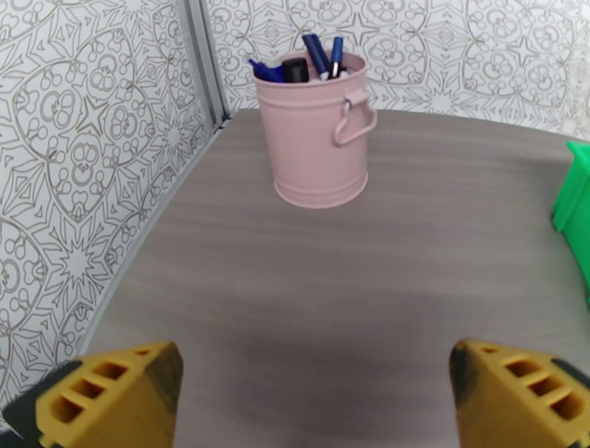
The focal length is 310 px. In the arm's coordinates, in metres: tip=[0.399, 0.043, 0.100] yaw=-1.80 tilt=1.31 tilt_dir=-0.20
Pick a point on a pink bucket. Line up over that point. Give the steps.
Pink bucket: at (318, 148)
Going straight down, the gripper lands at: (325, 411)
Gap right in the picture ≈ 0.003 m
Gap up in the picture ≈ 0.171 m
Picture right, in the arm's axes = (cos(yaw), sin(yaw)) = (cos(-1.80), sin(-1.80)) = (-0.227, -0.974)
Picture up, in the arm's axes = (-sin(yaw), cos(yaw)) = (0.974, -0.227)
Move = gap right × picture right + gap up × picture up = 0.003 × (-0.227, -0.974) + 0.171 × (0.974, -0.227) = (0.166, -0.042) m
Goal = tip + move = (0.399, 0.043) + (0.166, -0.042) = (0.565, 0.001) m
Distance to move = √(0.166² + (-0.042)²) = 0.171 m
Lined up to begin with (within 0.02 m)? 0.171 ≥ 0.02, so no
